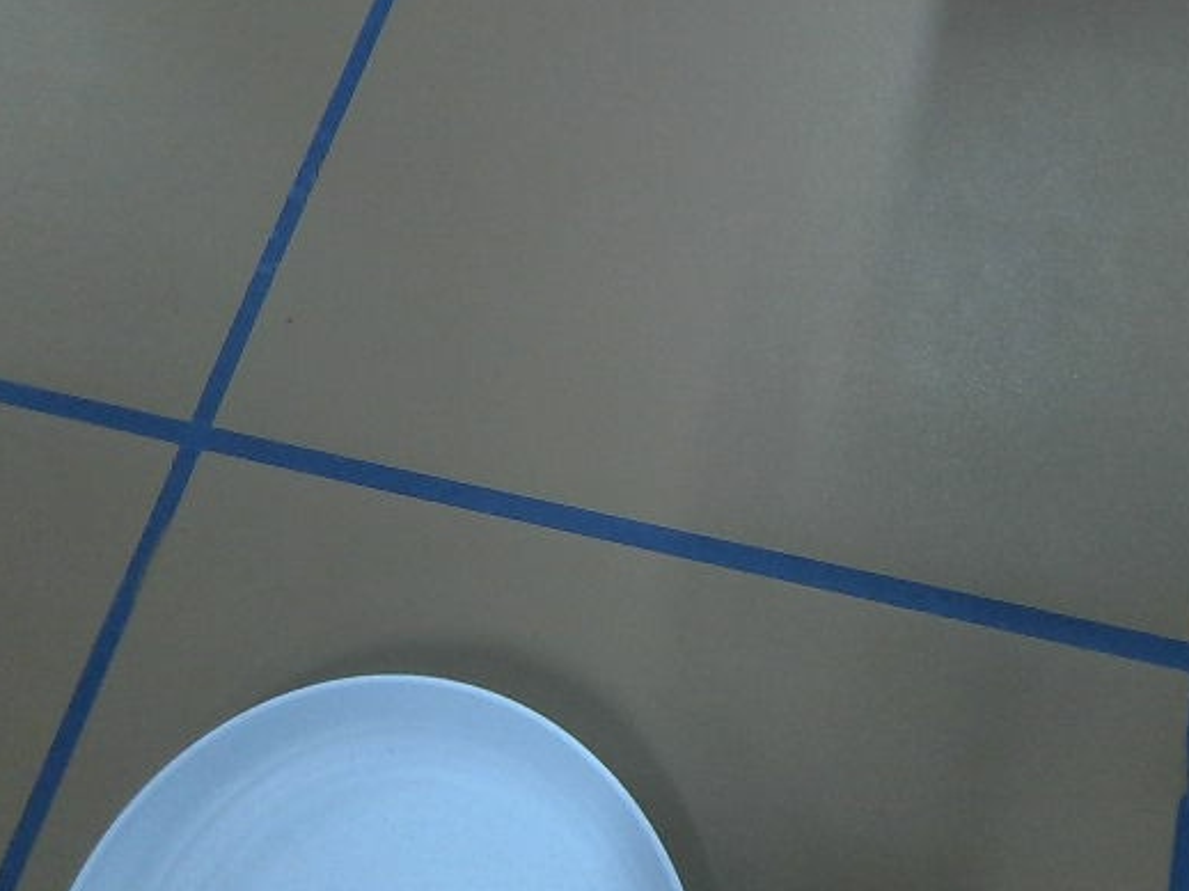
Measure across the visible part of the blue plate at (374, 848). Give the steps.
Actual size ≈ 18.9 cm
Opposite edges: (111, 829), (651, 829)
Size in the image = 651 − 111 = 540 px
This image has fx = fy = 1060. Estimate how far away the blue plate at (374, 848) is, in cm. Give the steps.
Depth = focal length × actual size / size in the image = 1060 × 18.9 / 540 = 37.1 cm
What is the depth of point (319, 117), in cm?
48.1
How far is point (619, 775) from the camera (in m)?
0.37
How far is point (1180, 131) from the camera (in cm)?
42.6
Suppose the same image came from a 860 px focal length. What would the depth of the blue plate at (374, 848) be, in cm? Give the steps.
Depth = focal length × actual size / size in the image = 860 × 18.9 / 540 = 30.1 cm
